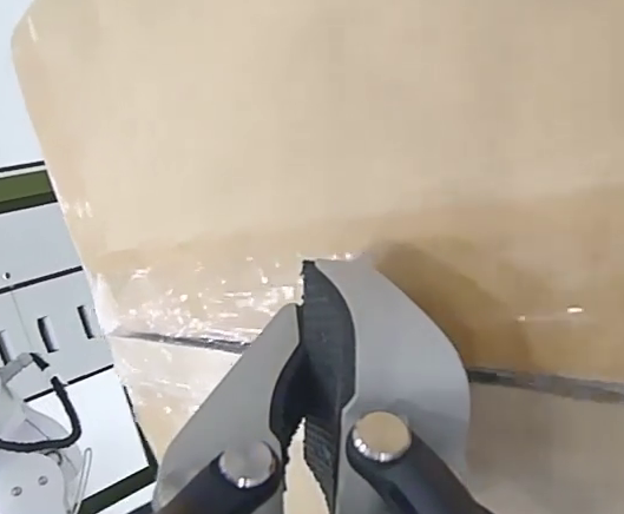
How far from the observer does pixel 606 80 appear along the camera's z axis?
6.9 cm

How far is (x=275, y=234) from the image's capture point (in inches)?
5.08

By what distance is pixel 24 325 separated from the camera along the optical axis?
1647 mm

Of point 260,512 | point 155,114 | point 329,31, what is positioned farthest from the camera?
point 155,114

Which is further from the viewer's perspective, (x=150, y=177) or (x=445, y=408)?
(x=150, y=177)

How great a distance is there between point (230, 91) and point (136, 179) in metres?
0.058

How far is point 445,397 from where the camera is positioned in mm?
92

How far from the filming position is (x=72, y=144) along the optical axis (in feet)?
0.636

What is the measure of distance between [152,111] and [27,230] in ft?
5.544

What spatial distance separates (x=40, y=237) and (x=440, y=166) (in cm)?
177.7

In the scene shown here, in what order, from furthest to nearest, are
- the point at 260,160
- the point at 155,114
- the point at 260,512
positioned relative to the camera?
1. the point at 155,114
2. the point at 260,160
3. the point at 260,512

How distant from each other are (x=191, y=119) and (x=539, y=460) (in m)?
0.107

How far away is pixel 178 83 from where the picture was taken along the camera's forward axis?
137 mm

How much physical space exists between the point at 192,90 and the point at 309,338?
6.6 centimetres

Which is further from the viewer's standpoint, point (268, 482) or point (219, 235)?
point (219, 235)

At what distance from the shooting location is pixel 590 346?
0.269 ft

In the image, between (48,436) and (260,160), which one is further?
(48,436)

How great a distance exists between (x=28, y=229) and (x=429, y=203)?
1766mm

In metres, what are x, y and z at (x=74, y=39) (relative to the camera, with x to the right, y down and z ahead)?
(-0.070, -0.063, 0.167)

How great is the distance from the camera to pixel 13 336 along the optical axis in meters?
1.633

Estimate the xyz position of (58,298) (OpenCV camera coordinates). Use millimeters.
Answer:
(-777, 127, 1702)

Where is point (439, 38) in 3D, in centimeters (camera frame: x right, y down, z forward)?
(1.8, -3.2, 8.4)

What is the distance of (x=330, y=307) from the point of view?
0.102m
